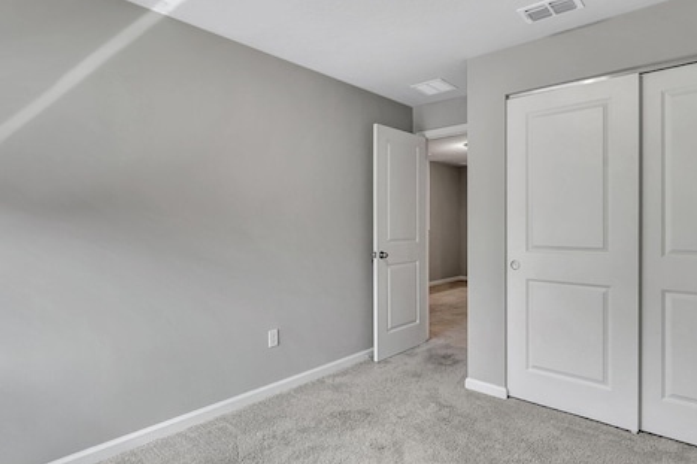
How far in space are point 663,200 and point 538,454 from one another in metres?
1.53

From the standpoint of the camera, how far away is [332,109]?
3.35 meters

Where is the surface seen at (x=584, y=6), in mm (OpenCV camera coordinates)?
(1285, -1224, 2172)

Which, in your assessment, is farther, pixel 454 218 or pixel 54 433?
pixel 454 218

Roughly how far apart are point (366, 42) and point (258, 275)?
5.59 ft

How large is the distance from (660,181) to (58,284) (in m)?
3.15

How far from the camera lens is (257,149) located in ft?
9.35

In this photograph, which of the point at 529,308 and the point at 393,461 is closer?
the point at 393,461

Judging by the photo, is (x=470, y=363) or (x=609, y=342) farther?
(x=470, y=363)

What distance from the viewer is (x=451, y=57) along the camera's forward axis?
2.87m

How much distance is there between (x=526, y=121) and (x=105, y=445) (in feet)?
10.1

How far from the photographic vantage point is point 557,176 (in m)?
2.52

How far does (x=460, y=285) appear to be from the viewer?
26.0 ft

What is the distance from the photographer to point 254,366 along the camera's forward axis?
2833 mm

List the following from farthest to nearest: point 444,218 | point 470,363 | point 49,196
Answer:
point 444,218, point 470,363, point 49,196

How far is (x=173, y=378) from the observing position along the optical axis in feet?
8.01

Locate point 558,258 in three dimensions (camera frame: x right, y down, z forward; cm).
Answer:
(134, 17, 253)

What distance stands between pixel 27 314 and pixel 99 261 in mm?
362

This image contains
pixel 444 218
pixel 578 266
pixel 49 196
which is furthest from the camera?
pixel 444 218

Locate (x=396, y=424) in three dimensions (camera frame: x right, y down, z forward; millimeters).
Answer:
(292, 1155, 2442)

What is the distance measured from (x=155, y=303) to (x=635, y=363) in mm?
2741

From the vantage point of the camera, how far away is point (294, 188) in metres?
3.09

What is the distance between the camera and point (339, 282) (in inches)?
136
